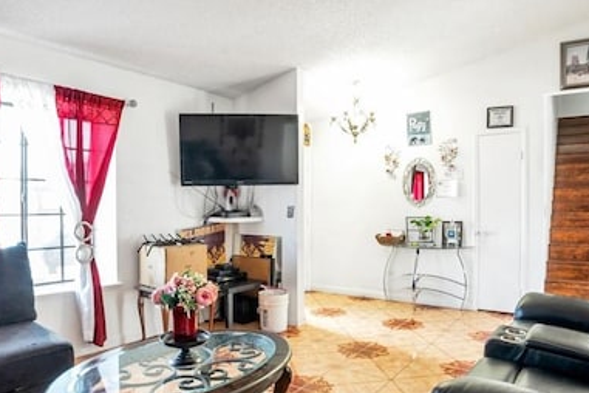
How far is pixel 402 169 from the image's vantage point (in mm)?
5458

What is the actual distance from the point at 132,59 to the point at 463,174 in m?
3.71

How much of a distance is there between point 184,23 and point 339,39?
1.34 m

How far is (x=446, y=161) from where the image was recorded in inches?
202

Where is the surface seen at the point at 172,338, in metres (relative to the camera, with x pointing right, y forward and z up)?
(-0.62, 2.23, -0.73)

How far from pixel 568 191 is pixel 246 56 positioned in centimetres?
460

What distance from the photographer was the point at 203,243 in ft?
13.6

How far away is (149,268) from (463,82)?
3.98 meters

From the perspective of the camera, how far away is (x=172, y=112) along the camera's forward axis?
440 centimetres

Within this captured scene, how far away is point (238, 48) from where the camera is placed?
12.4ft

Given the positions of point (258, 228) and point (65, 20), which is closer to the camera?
point (65, 20)

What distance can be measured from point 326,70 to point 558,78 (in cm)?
243

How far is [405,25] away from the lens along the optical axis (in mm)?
3779

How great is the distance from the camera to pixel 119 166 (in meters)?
3.93

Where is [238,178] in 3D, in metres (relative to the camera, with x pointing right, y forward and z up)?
(-0.54, 4.23, 0.17)

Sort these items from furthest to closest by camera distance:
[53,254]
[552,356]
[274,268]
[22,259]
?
[274,268], [53,254], [22,259], [552,356]

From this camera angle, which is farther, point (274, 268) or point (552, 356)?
point (274, 268)

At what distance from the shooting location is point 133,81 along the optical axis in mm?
4081

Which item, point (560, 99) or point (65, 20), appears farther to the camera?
point (560, 99)

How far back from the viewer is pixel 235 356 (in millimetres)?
2200

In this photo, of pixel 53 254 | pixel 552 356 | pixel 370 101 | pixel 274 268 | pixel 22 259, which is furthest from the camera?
pixel 370 101

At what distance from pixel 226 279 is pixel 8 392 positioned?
2173 mm

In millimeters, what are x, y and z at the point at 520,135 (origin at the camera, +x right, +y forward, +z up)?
(2468, 4707, 665)
